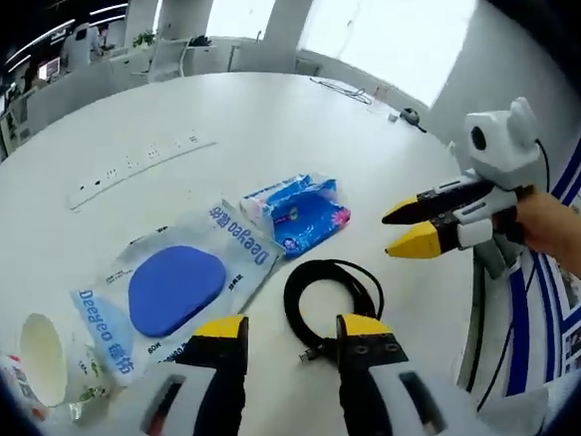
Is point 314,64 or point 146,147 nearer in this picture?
point 146,147

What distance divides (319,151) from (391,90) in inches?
77.75

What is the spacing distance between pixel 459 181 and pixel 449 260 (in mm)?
239

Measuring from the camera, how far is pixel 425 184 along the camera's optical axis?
510 mm

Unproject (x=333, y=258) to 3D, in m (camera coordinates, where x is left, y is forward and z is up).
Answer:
(-0.053, 0.254, -0.051)

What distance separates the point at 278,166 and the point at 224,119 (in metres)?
0.211

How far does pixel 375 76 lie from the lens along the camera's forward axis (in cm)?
174.0

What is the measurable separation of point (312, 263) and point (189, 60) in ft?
10.620

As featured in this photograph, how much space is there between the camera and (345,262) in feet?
0.805

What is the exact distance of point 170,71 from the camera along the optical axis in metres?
1.572

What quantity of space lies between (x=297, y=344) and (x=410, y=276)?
197mm

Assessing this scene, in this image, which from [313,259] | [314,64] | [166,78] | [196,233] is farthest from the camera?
[314,64]

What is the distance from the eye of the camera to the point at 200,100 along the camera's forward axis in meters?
0.498

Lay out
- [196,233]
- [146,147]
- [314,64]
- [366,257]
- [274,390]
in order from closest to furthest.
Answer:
1. [274,390]
2. [196,233]
3. [366,257]
4. [146,147]
5. [314,64]

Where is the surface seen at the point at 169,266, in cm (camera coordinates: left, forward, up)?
(11.9, 17.8, -4.7)

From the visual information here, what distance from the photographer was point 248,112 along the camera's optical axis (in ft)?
1.615

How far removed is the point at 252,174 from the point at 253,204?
0.073 meters

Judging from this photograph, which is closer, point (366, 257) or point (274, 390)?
point (274, 390)

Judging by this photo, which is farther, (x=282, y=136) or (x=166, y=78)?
(x=166, y=78)

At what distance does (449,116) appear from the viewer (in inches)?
55.61

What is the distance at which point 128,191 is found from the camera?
0.234 m

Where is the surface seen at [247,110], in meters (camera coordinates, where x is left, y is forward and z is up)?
(0.115, 0.501, 0.288)

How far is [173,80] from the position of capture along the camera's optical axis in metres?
0.627
